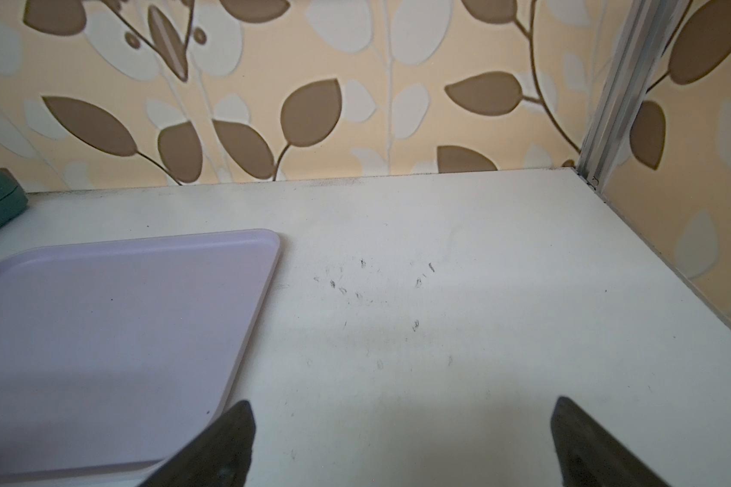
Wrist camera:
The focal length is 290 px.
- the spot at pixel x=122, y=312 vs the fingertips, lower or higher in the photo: higher
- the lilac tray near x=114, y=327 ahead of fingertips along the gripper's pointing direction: 5.3 in
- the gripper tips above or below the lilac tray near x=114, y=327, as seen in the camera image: below
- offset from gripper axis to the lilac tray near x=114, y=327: 9.8 in to the left, 3.2 in down
